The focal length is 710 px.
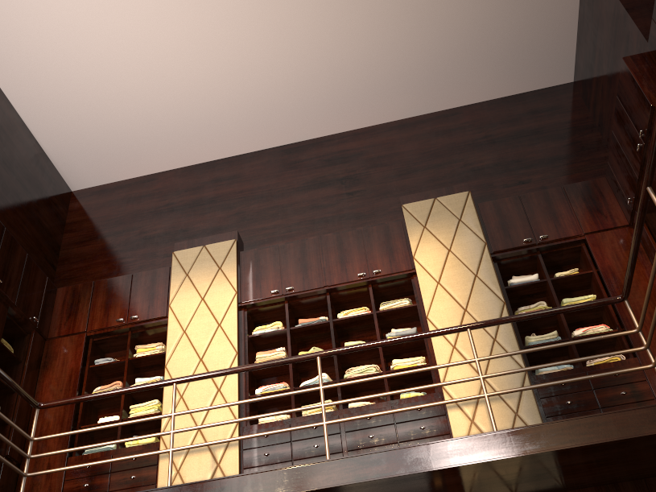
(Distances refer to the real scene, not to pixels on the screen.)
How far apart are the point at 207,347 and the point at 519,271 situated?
263 cm

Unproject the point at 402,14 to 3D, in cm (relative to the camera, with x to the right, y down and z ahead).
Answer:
(68, -211, 648)

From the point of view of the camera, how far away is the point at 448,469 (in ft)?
13.1

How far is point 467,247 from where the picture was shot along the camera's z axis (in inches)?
228

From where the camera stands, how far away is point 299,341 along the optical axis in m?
5.99

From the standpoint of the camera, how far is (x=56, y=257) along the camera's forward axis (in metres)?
7.15

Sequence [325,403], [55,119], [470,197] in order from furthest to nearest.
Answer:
[55,119], [470,197], [325,403]

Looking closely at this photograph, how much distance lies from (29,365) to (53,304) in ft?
2.33

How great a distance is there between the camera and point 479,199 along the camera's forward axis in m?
6.58

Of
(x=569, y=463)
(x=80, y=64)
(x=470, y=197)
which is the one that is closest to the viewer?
(x=569, y=463)

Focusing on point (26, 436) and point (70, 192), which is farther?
point (70, 192)

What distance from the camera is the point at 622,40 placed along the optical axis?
5.71 metres

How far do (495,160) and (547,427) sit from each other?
3.36 m

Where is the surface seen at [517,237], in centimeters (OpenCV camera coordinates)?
(154, -7, 583)

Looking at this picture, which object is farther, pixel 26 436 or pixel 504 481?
pixel 26 436

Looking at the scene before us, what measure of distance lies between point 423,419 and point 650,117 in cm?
257

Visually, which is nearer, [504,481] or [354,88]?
[504,481]

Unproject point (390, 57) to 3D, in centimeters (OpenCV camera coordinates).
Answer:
(60, -182, 684)

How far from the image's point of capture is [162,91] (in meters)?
6.88

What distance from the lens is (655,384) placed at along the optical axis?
4.87m

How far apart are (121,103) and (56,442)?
3249 mm

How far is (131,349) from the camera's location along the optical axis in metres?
6.05

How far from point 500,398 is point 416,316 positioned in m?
1.11
